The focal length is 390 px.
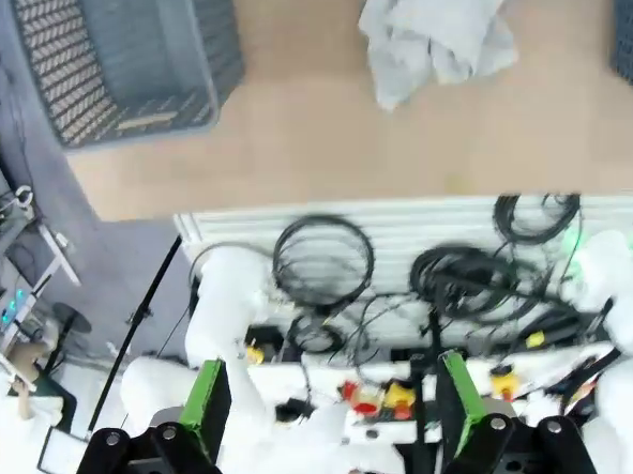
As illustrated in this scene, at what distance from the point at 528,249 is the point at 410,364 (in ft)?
1.398

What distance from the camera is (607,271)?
0.617 m

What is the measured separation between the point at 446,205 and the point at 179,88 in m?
0.499

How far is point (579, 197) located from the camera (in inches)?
24.13

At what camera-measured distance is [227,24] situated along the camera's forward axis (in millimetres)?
357

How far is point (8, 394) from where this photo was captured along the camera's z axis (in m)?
1.630

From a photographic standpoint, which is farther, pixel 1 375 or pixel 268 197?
pixel 1 375

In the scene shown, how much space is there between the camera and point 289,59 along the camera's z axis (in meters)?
0.414

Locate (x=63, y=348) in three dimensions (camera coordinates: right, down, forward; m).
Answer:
(-2.367, 1.031, 2.966)

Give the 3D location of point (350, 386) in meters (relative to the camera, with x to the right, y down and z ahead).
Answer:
(0.093, 0.410, 1.003)

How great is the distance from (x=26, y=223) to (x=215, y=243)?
1.701 metres

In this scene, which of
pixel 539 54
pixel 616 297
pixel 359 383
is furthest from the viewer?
pixel 359 383

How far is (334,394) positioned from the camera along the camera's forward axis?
41.42 inches

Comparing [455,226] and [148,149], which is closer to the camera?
[148,149]

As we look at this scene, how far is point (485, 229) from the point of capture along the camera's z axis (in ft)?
2.342

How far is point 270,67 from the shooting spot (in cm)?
42.4

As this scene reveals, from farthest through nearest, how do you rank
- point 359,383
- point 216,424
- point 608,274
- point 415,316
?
point 359,383
point 415,316
point 608,274
point 216,424

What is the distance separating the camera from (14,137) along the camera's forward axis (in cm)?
152.1

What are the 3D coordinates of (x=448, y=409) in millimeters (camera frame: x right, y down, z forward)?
(45, 59, 117)

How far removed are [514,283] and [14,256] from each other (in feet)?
9.490

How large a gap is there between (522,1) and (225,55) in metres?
0.328

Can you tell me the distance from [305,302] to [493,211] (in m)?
0.443

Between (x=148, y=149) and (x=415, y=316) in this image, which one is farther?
(x=415, y=316)
